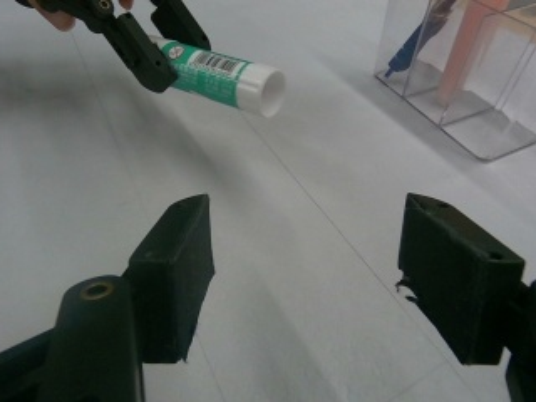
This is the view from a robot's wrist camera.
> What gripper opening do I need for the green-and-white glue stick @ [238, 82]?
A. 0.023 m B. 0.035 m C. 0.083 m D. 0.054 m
A. 0.023 m
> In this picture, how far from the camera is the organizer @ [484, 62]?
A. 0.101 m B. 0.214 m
B. 0.214 m
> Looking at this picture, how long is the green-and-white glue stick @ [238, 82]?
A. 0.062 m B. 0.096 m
A. 0.062 m
